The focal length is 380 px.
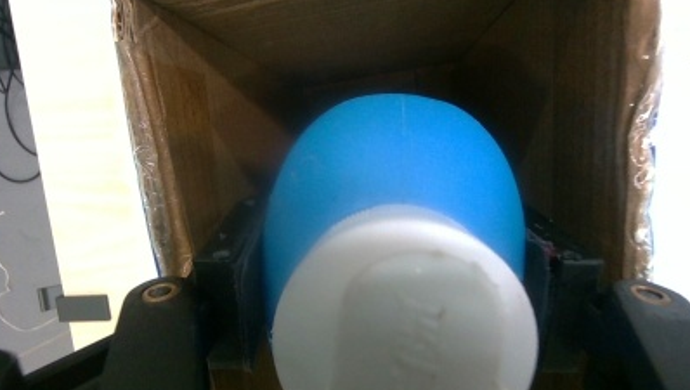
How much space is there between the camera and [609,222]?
0.066m

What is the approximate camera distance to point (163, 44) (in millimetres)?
78

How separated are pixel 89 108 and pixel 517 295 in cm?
29.9

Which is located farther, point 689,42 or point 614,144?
point 689,42

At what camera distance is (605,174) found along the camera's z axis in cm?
6.5

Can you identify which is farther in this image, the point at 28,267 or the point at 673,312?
the point at 28,267

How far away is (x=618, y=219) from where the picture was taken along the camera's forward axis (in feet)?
0.209

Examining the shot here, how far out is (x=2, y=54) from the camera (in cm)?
87.5

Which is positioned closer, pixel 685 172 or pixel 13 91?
pixel 685 172

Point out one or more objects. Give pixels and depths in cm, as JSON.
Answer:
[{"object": "white cap", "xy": [396, 247], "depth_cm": 5.8}]

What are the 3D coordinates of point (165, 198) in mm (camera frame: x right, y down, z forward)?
(-38, 1, 80)

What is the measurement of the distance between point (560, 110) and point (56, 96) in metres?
0.311

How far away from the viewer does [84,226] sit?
0.274m

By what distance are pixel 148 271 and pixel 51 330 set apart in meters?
1.060

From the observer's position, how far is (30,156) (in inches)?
37.68

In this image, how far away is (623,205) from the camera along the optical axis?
6.2 centimetres

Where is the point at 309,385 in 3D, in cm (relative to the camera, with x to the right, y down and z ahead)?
(-0.6, 3.0, 6.0)

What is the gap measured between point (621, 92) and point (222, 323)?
8.1cm
